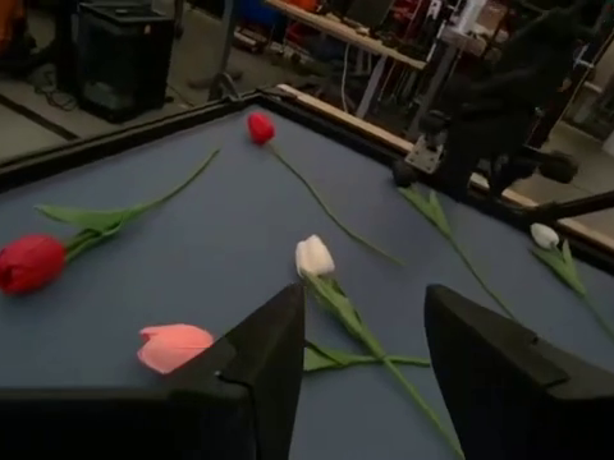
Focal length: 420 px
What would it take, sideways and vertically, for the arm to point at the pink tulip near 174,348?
To face the pink tulip near 174,348 head-on, the hand should translate 10.8 centimeters to the left and 10.1 centimeters down.
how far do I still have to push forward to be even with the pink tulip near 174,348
The gripper's remaining advance to be level with the pink tulip near 174,348 is 12.2 centimeters.
